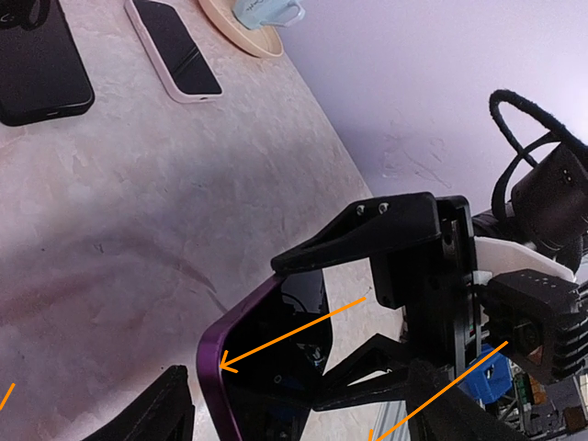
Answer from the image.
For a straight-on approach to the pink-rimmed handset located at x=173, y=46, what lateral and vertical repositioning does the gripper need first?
left by 12.6 centimetres, up by 12.3 centimetres
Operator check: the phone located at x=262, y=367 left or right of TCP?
left
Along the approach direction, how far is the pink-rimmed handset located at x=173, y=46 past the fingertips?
27.5 centimetres
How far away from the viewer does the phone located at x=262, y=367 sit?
11.1 centimetres
